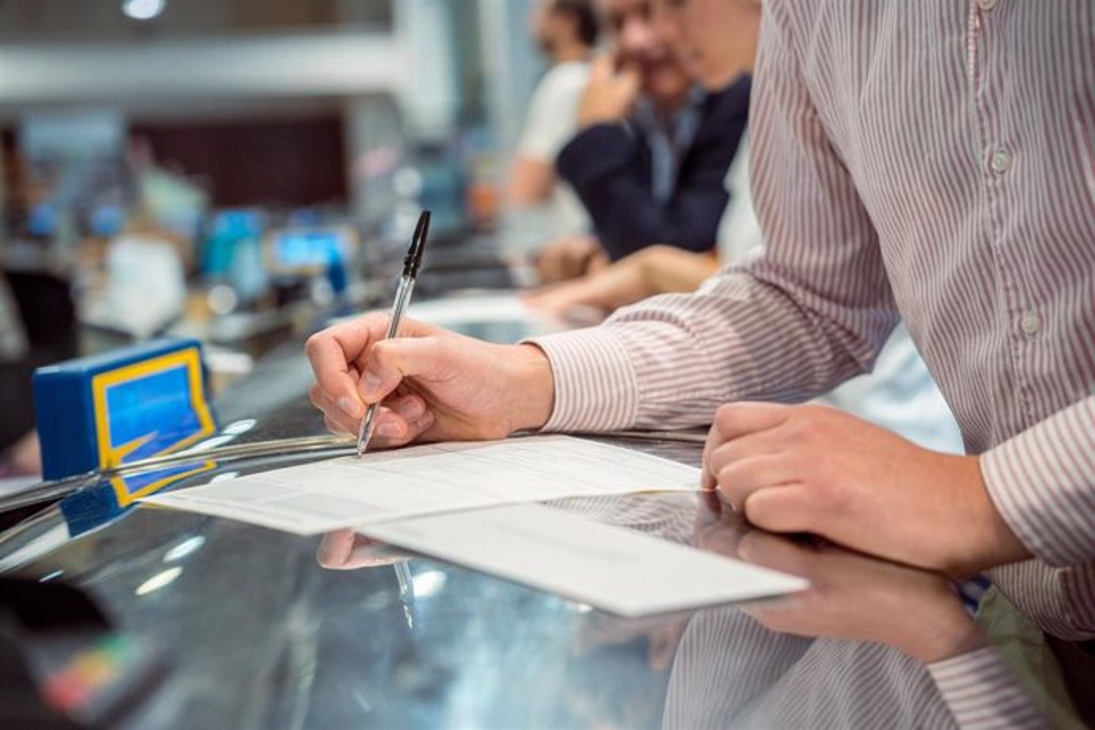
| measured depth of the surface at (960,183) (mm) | 1034 |
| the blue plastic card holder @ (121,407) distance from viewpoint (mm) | 1138 |
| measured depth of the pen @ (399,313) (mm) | 1102 |
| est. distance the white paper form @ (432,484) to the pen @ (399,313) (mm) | 158 |
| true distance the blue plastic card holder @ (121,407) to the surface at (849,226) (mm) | 468 |
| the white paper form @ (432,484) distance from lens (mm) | 975 |
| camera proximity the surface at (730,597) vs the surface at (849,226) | surface at (730,597) |
